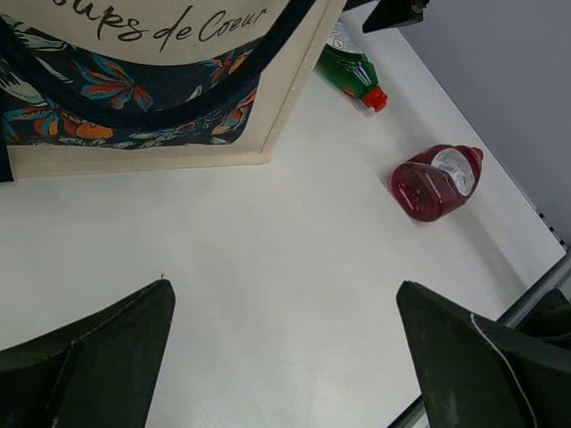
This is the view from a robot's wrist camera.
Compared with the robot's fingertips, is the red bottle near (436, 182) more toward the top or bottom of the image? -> The red bottle near (436, 182) is nearer the top of the image than the robot's fingertips.
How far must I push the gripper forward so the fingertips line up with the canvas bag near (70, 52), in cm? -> Looks like 13 centimeters.
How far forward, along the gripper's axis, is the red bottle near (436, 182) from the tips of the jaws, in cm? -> About 28 centimeters, forward only.
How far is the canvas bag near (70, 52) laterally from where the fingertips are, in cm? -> Looks like 12 centimeters left.
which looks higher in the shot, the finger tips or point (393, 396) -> In the shot, the finger tips appear higher than point (393, 396).
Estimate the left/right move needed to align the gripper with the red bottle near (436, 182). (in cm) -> That's 18 centimeters right.
